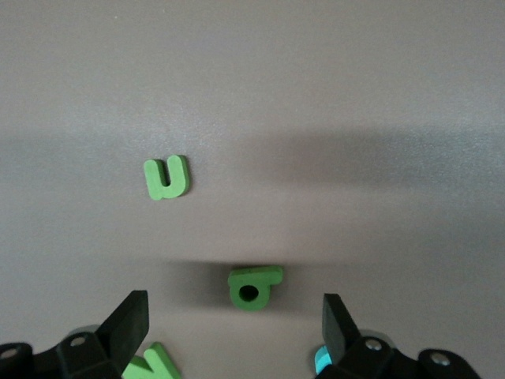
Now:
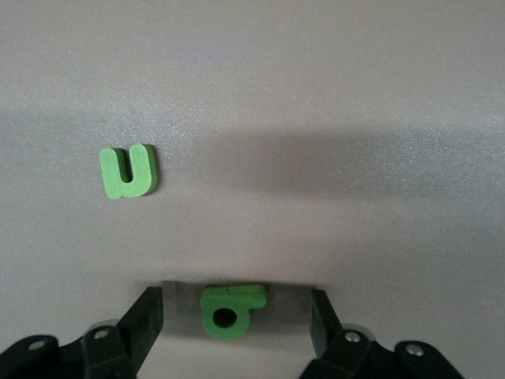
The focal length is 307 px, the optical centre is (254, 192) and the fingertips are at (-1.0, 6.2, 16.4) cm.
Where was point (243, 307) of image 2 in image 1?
[263, 284]
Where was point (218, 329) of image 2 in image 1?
[244, 303]
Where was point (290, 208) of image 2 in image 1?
[299, 201]
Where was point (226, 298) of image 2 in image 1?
[249, 277]
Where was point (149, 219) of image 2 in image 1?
[184, 215]
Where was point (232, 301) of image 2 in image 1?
[254, 279]
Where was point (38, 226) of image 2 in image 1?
[95, 225]
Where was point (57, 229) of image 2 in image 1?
[111, 227]
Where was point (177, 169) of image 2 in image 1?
[205, 174]
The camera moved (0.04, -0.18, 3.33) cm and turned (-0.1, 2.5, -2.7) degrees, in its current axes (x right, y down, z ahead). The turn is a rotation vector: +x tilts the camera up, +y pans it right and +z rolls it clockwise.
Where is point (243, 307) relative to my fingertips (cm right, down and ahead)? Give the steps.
Match in image 1: (263, 284)
Lens distortion: small
With the camera's turn undone = (263, 284) rotated by (0.1, -2.5, 2.7) degrees = (245, 283)
Disparity in y = 283 - 307 = -24 px
Pixels from centre = 283 - 192 = 91 px
Depth = (focal length * move down - pixels from centre * move ahead) / disparity = (307 * (-0.18) - 91 * 3.33) / (-24) = (-55.26 - 303.03) / (-24) = -358.29 / (-24) = 14.9 cm
Right of the camera = (x - centre x) * depth / focal length = (243 - 254) * 14.9 / 307 = -0.5 cm
Down from the camera = (y - centre y) * depth / focal length = (307 - 192) * 14.9 / 307 = 5.6 cm
From the fingertips = (right, down, depth) - fingertips = (-0.5, 5.6, 14.9) - (-1.0, 6.2, 16.4) = (0.5, -0.6, -1.5) cm
Would closing now pinch that exact spot? yes
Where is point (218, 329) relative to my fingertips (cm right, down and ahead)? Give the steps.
Match in image 1: (244, 303)
Lens distortion: small
With the camera's turn undone = (244, 303) rotated by (0.1, -2.5, 2.7) degrees = (225, 302)
Disparity in y = 302 - 329 = -27 px
Pixels from centre = 302 - 192 = 110 px
Depth = (focal length * move down - pixels from centre * move ahead) / disparity = (307 * (-0.18) - 110 * 3.33) / (-27) = (-55.26 - 366.3) / (-27) = -421.56 / (-27) = 15.6 cm
Right of the camera = (x - centre x) * depth / focal length = (218 - 254) * 15.6 / 307 = -1.8 cm
Down from the camera = (y - centre y) * depth / focal length = (329 - 192) * 15.6 / 307 = 7.0 cm
From the fingertips = (right, down, depth) - fingertips = (-1.8, 7.0, 15.6) - (-1.0, 6.2, 16.4) = (-0.8, 0.8, -0.8) cm
Would closing now pinch that exact spot? yes
